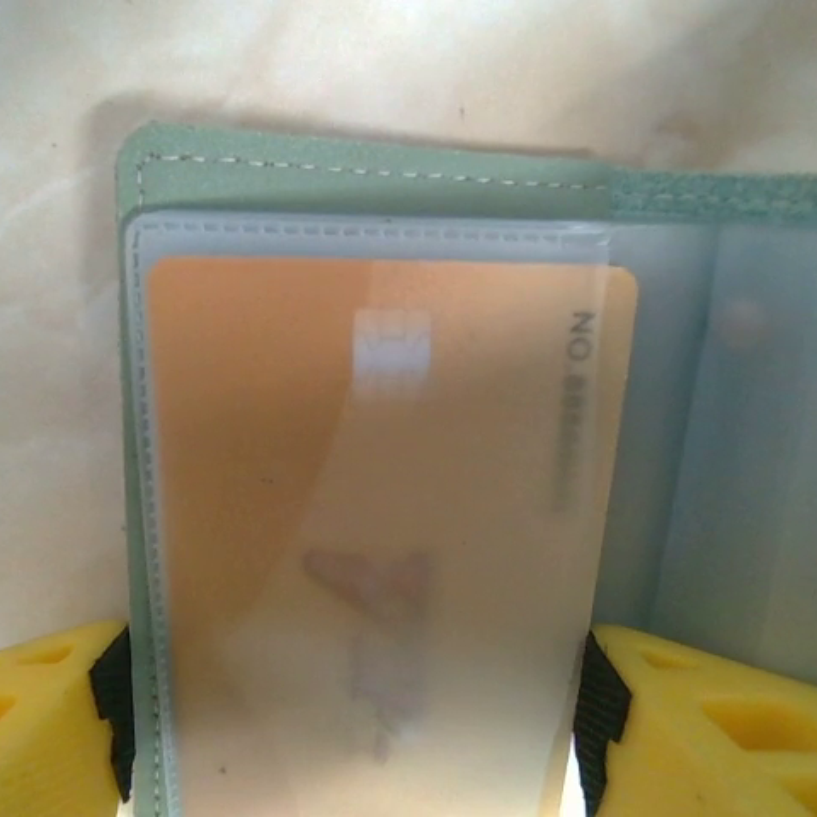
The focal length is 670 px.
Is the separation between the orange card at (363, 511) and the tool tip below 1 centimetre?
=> no
